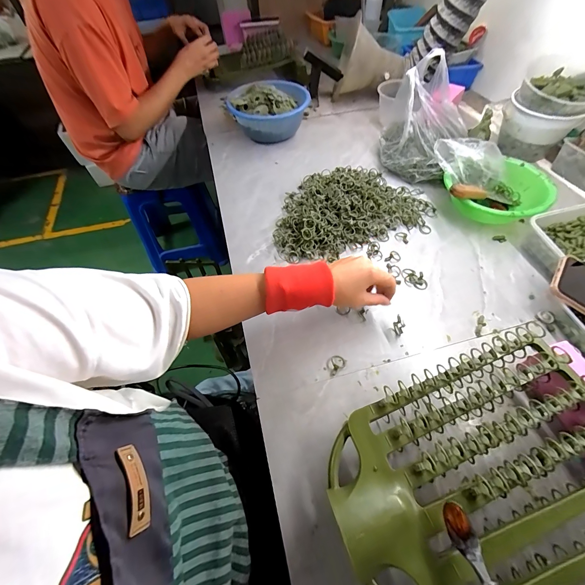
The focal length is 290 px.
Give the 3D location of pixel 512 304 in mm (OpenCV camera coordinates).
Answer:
(386, 20, 500)

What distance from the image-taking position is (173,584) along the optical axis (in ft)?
0.73

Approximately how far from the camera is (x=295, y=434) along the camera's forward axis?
1.261 feet

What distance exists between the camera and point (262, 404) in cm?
40.8

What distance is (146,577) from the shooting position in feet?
0.63

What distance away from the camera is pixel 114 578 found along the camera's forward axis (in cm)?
16.6

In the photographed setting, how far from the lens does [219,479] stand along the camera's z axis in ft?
1.10

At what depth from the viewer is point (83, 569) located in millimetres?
161

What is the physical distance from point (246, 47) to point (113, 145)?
0.55 meters

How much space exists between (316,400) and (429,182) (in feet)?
1.91

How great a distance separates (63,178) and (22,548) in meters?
2.52

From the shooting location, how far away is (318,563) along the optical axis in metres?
0.31

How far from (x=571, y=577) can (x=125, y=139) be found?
1.29m

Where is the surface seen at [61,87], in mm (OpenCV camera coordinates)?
(-690, -612, 853)

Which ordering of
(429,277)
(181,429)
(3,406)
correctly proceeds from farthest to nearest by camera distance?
(429,277) → (181,429) → (3,406)

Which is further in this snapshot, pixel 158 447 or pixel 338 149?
pixel 338 149

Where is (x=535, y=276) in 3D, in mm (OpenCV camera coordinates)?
(452, -31, 531)

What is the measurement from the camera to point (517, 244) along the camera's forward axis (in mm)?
580

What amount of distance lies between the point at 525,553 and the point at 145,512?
375 mm

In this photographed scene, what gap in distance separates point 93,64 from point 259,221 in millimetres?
691

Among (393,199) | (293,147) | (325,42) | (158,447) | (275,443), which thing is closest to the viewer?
(158,447)

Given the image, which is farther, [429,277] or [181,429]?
[429,277]

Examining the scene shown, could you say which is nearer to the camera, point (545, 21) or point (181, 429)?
point (181, 429)
